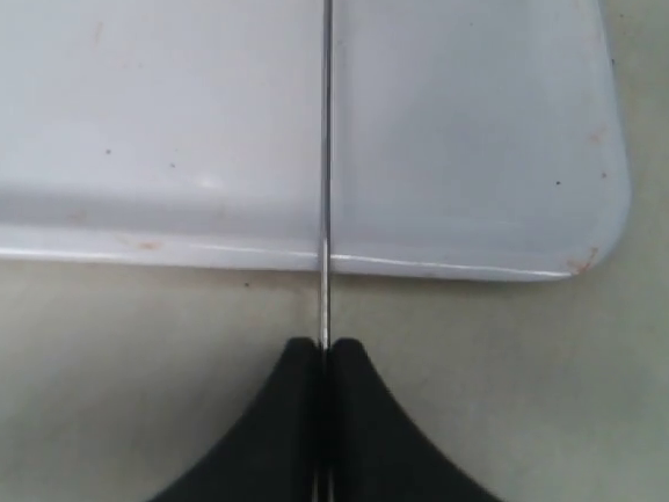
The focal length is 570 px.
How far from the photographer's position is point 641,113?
172 millimetres

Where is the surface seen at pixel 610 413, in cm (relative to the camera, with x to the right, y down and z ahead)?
(6.8, 4.0, 14.5)

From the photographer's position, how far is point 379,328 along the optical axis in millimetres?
134

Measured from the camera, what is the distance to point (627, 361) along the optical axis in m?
0.150

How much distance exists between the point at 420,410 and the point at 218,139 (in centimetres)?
7.9

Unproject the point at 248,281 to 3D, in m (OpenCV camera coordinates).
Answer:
(-0.019, 0.007, 0.129)

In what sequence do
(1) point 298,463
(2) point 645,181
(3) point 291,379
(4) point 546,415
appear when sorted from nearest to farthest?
(1) point 298,463 → (3) point 291,379 → (4) point 546,415 → (2) point 645,181

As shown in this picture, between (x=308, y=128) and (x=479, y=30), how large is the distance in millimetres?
61

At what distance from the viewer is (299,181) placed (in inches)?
5.42

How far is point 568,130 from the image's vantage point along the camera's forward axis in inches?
6.29

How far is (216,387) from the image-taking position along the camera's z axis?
12.2cm

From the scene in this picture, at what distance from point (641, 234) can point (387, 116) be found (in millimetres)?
78

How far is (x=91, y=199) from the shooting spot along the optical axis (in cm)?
12.2

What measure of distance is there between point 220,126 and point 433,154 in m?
0.055

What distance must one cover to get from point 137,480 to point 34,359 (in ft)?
0.103

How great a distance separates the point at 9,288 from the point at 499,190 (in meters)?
0.118

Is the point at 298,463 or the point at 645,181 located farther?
the point at 645,181

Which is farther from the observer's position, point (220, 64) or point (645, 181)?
point (645, 181)

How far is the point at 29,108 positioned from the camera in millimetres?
124

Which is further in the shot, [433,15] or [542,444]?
[433,15]

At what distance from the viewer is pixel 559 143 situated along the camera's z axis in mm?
159

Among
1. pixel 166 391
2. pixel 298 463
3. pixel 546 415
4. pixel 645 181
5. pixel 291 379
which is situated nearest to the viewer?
pixel 298 463

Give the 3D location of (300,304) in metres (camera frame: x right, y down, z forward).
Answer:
(-0.008, 0.012, 0.131)
